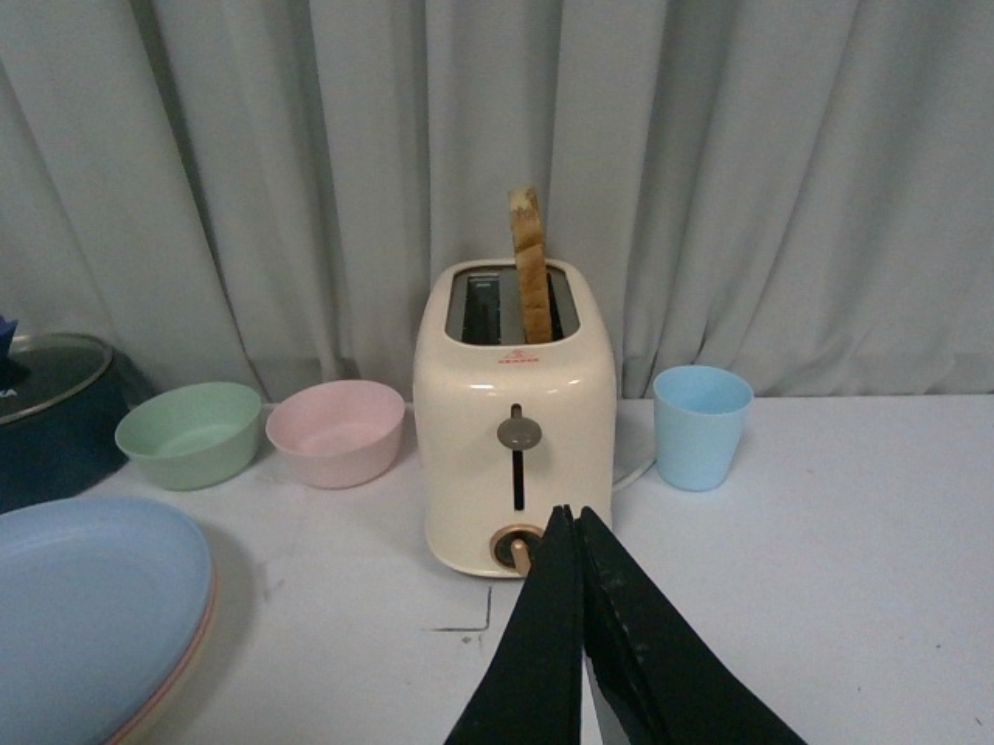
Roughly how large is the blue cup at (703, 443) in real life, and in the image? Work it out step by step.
True size ≈ 10.0 cm
Endpoints: (703, 367), (703, 489)
Size in the image = 489 − 367 = 122 px
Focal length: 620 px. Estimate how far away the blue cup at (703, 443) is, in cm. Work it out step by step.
Depth = focal length × true size ÷ size in the image = 620 × 10.0 ÷ 122 = 50.8 cm
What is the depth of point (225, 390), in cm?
58.0
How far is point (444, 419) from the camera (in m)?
0.360
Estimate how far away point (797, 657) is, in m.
0.371
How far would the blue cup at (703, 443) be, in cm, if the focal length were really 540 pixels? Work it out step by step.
Depth = focal length × true size ÷ size in the image = 540 × 10.0 ÷ 122 = 44.3 cm
